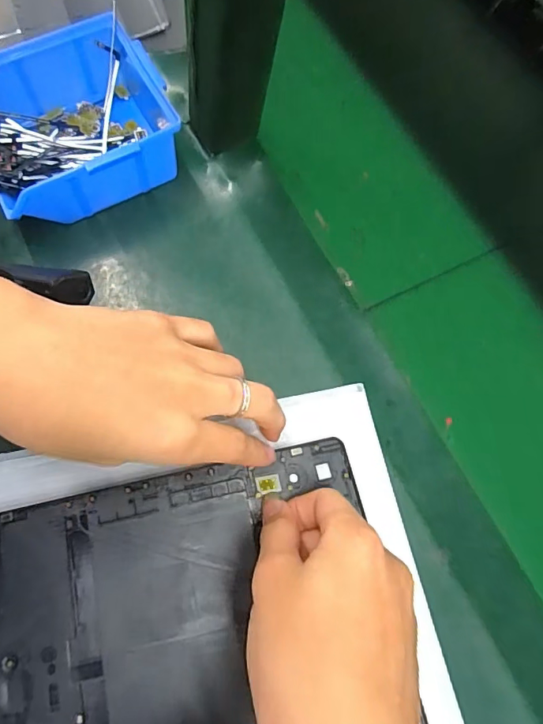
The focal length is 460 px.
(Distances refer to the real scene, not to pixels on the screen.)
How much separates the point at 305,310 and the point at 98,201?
6.95 inches

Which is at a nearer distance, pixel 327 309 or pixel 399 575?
pixel 399 575

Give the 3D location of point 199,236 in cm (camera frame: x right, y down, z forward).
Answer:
(-5.9, -10.2, 34.5)

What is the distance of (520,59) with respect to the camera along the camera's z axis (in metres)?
0.45

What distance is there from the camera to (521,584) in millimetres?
323

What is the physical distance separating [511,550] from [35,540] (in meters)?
0.29

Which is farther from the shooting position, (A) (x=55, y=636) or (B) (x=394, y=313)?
(B) (x=394, y=313)

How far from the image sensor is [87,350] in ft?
0.65

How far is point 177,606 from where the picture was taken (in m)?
0.29

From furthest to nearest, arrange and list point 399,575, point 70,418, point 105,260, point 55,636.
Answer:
point 105,260 > point 55,636 > point 399,575 > point 70,418

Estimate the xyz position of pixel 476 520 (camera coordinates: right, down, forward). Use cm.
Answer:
(12.2, 9.2, 32.4)

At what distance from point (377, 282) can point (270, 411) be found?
0.16 meters

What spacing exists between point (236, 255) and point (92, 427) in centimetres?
19.1

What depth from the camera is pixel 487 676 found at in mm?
312

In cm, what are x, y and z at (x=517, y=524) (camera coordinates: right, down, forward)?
(15.0, 9.6, 33.5)

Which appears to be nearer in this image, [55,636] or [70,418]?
[70,418]

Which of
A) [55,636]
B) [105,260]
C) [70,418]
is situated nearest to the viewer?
[70,418]

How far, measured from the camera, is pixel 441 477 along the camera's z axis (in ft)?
1.07

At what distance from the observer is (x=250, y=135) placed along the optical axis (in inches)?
13.73

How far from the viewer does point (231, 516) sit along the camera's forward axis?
0.30 metres

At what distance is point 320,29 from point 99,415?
410 mm

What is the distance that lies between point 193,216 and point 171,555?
238 mm

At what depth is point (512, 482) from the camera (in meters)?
0.34
